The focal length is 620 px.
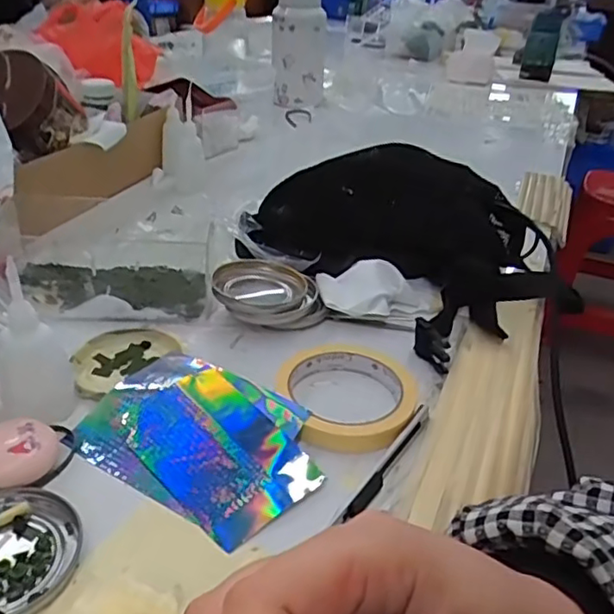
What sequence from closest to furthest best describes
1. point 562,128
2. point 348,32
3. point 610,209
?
point 562,128, point 610,209, point 348,32

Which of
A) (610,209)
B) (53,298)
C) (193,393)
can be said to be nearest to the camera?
(193,393)

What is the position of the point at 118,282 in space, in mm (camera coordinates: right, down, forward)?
(-170, -22, 559)

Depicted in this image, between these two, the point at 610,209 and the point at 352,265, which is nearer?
the point at 352,265

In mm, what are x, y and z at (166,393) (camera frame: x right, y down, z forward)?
(-94, 58, 415)

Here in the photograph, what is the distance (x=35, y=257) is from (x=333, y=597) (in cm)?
50.2

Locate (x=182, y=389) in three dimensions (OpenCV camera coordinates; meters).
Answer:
(-0.084, 0.056, 0.419)

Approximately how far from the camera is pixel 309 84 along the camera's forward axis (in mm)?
1200

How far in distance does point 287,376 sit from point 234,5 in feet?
4.10

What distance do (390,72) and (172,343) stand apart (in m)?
1.57

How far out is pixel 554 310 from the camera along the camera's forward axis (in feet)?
1.73

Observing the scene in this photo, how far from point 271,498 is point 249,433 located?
0.05 meters

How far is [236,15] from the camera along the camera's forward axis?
1.45 metres

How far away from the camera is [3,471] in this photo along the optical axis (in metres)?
0.34

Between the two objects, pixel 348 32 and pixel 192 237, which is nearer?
pixel 192 237

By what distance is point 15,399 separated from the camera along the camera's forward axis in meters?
0.39

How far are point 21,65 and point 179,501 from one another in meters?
0.46

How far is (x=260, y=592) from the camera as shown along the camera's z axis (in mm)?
141

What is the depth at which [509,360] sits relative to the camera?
49.1 cm

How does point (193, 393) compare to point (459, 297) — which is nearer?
point (193, 393)

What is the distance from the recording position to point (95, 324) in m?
0.52

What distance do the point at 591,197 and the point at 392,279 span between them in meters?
1.50

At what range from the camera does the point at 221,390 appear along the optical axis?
41.8cm
